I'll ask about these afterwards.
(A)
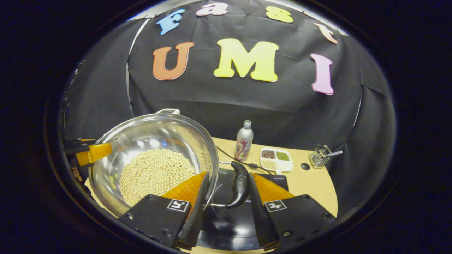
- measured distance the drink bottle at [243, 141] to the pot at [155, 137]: 30.9 centimeters
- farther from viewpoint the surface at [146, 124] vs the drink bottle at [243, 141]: the drink bottle at [243, 141]
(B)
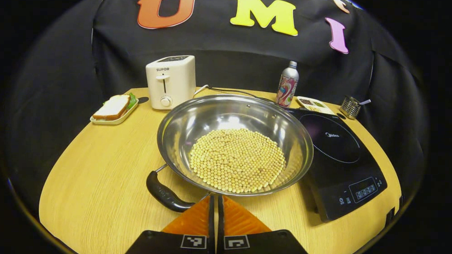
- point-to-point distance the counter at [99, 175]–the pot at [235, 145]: 29.4 centimeters
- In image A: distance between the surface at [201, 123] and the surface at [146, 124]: 50.8 centimeters
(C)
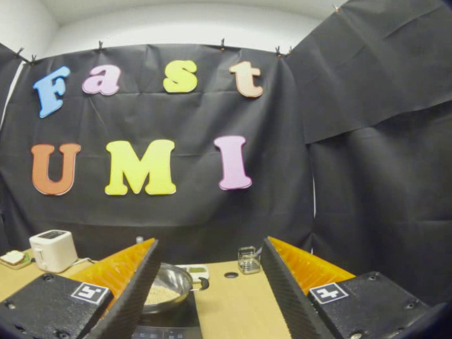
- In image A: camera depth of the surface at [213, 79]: 58.7 centimeters
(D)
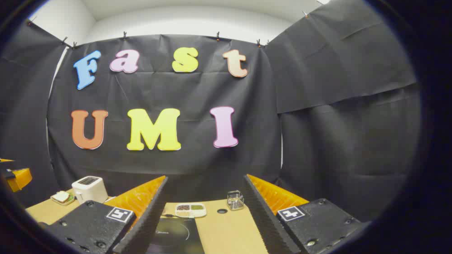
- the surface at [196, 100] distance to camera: 96.8 centimeters
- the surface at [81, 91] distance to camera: 60.6 centimeters
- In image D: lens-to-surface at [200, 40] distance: 104.3 centimeters
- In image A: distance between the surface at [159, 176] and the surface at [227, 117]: 55.5 centimeters
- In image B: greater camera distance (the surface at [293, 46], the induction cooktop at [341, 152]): the surface at [293, 46]
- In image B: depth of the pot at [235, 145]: 28.5 centimeters
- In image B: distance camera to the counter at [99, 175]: 18.6 centimeters
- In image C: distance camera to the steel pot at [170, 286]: 49.6 centimeters
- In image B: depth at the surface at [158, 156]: 25.6 centimeters
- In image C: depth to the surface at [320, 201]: 100.4 centimeters
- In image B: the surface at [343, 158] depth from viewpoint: 22.8 centimeters
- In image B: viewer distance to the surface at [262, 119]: 32.3 centimeters
